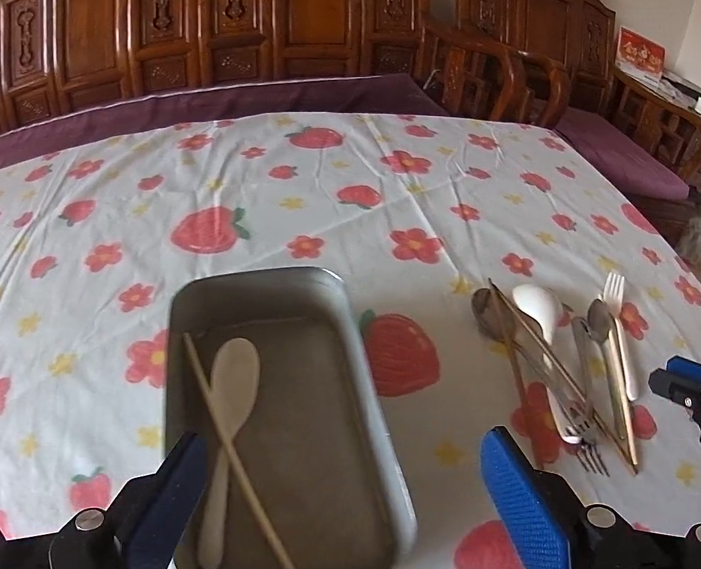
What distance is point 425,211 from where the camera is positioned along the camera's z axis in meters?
0.46

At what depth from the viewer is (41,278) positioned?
34.2cm

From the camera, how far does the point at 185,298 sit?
0.27m

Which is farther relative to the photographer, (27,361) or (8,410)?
(27,361)

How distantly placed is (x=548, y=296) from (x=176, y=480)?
339 millimetres

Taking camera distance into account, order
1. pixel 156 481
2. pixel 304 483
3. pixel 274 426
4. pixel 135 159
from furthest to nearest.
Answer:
pixel 135 159
pixel 274 426
pixel 304 483
pixel 156 481

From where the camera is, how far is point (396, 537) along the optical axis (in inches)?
8.23

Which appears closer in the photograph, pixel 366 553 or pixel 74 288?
pixel 366 553

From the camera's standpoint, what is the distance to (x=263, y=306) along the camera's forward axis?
31.0 centimetres

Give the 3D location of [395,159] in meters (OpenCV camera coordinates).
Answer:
(0.061, -0.170, 0.540)

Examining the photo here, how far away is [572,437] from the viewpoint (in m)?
0.25

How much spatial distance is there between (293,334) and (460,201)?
28.0 centimetres

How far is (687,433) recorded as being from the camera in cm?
26.8

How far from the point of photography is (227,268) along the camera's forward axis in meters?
0.36

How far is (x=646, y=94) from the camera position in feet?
3.58

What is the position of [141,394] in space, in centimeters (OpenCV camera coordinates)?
(-15.3, 7.7, 26.6)

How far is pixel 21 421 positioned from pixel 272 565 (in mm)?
224

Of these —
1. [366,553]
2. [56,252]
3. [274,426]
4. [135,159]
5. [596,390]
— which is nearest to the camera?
[366,553]

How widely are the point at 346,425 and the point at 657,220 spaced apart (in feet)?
4.04

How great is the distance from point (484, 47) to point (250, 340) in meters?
0.85

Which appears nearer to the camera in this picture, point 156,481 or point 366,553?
point 156,481

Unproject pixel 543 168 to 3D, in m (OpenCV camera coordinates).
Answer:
(0.305, -0.191, 0.590)

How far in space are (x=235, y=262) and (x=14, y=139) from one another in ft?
3.68
